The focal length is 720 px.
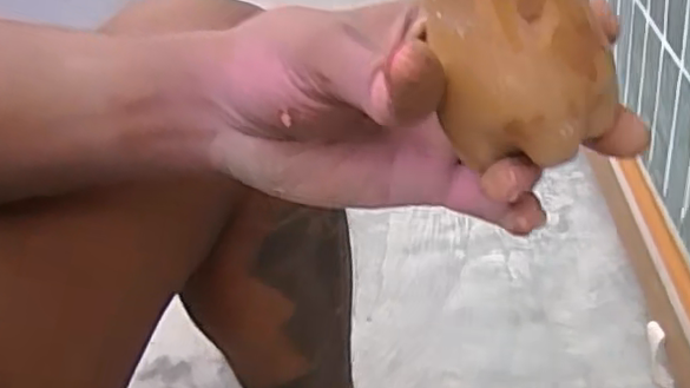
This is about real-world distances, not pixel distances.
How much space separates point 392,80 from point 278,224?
0.294 m

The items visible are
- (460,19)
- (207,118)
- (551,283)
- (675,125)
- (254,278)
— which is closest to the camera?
(460,19)

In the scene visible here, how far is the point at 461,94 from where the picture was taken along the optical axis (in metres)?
0.209

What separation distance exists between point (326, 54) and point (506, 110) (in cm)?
6.3

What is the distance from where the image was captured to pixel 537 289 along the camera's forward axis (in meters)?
0.888

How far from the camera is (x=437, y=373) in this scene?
2.790 feet

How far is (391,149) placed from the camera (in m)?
0.270

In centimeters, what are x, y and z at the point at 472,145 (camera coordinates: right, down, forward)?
(3.9, -1.5, 21.9)

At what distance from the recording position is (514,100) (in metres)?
0.200

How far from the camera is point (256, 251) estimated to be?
0.478 metres

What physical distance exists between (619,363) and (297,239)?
0.474 m

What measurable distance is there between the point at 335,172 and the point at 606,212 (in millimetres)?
798

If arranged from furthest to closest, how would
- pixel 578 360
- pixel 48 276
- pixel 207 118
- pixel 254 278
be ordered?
pixel 578 360 > pixel 254 278 > pixel 48 276 > pixel 207 118

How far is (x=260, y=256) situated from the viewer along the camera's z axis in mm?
481

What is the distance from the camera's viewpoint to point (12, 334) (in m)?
0.438

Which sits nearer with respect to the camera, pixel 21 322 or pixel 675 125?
pixel 21 322

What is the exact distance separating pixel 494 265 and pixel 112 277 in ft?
1.972

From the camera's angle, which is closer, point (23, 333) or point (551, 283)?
point (23, 333)

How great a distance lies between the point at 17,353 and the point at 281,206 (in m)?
0.157

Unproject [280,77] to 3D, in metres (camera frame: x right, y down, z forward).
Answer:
(-0.021, -0.039, 0.244)

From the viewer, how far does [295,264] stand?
0.506m

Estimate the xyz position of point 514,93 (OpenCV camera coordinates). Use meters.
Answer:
(0.049, -0.029, 0.200)

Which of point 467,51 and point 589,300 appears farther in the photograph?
point 589,300
